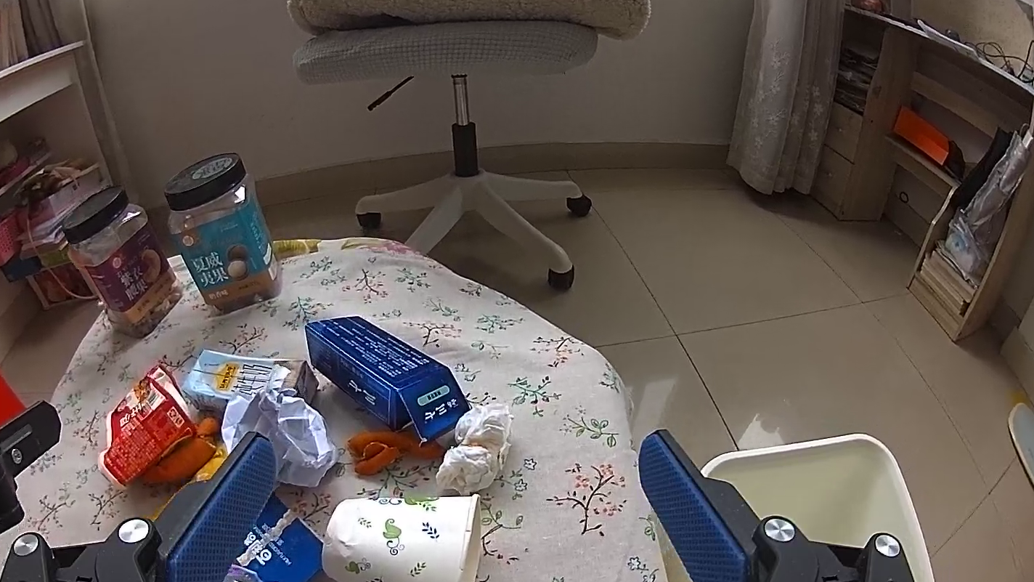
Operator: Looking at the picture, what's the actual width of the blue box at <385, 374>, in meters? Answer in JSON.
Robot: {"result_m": 0.06}
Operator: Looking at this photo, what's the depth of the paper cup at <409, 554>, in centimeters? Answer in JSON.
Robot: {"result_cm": 21}
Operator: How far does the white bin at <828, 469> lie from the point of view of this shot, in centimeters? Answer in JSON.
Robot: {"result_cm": 27}
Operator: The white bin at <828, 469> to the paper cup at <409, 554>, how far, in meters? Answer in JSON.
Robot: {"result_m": 0.36}
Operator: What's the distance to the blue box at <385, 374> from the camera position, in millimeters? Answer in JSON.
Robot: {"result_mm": 308}
